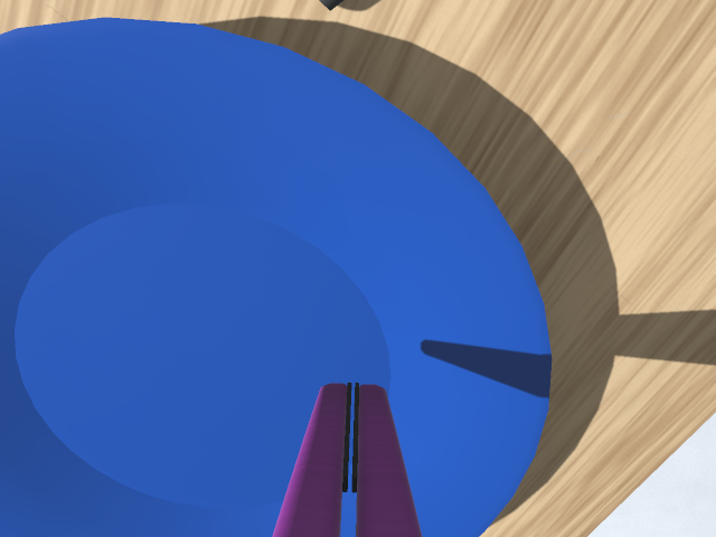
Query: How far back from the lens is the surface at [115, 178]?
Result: 13 cm.
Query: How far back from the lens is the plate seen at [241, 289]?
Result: 14 cm.
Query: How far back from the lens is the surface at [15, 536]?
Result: 17 cm.
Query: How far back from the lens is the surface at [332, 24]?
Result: 12 cm.
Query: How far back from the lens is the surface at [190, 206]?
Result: 13 cm.
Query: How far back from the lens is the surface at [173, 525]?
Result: 18 cm.
